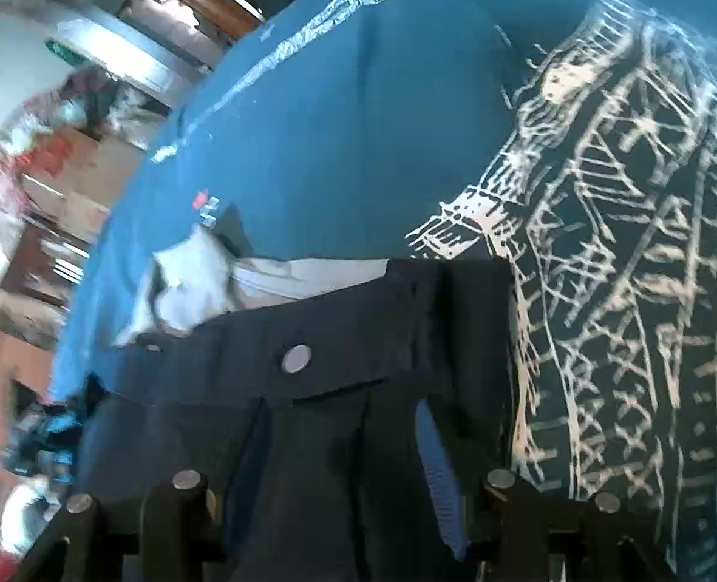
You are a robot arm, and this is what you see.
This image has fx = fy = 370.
[request] For this photo, is the point at (62, 534) or the point at (48, 214) closer to the camera? Reply in plain English.
[reply] That would be the point at (62, 534).
[request] How much extra distance from the camera does the bedspread at pixel (346, 145) have compared with the point at (645, 296)? Reply in plain English.
[reply] Around 151 millimeters, I think.
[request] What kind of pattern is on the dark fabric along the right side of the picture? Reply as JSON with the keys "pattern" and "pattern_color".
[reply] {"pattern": "sketchy lines with ladder-like and crisscross marks", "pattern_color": "cream or white"}
[request] Roughly how far is the bedspread at pixel (346, 145) from the point at (112, 334) in the actual scene? Reply in plain English.
[reply] 450 millimeters
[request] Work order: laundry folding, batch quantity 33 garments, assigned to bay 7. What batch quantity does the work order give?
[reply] 33 garments
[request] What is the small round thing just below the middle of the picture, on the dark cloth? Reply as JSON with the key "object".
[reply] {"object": "button or metal snap"}
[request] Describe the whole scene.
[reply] A dark garment lies on a blue bed covering that has pale line drawings on it, with some light grey or white cloth showing behind the garment. Dark gripper parts reach in from the bottom edge. At the left, the background is a blurry clutter of assorted items.
